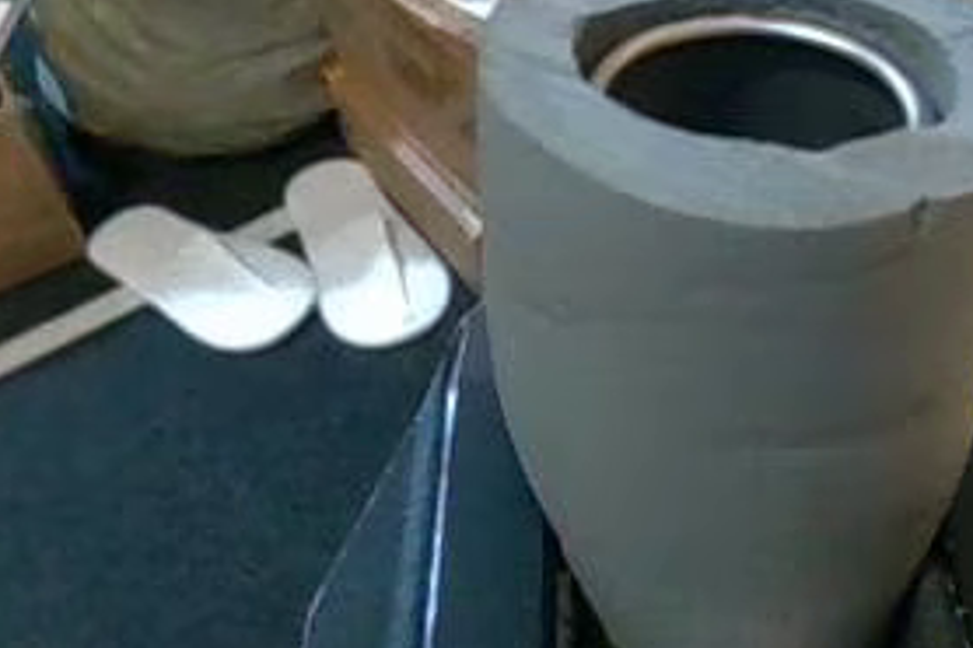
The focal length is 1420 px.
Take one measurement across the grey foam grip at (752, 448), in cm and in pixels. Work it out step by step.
Actual size: about 2.3 cm
Edges: (501, 383), (945, 498)
Size in the image = sqrt((945 - 501)^2 + (498 - 383)^2) = 459 px
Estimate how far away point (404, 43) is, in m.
1.06
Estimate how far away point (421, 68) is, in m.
1.06
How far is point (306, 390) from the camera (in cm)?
110.9
